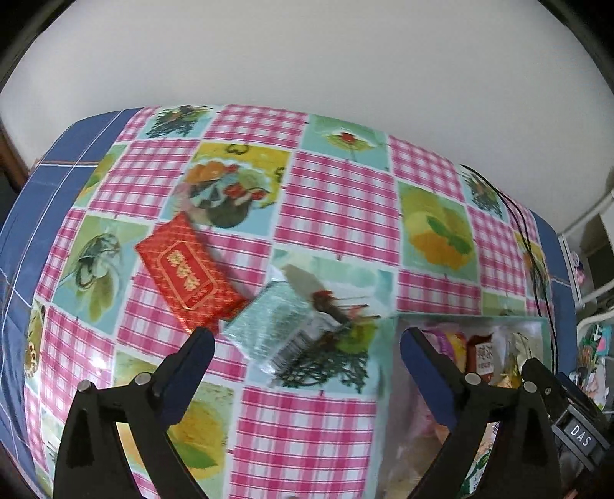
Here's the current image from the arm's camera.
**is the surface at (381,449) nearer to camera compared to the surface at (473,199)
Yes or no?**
yes

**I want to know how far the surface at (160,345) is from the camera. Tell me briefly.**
It's 0.161 metres away.

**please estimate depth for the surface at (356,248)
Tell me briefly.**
Around 0.220 metres.

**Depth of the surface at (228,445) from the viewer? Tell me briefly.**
Its depth is about 0.138 metres.

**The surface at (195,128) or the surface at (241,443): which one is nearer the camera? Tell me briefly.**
The surface at (241,443) is in front.

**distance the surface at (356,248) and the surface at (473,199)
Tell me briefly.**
Best guess: 0.236 metres.

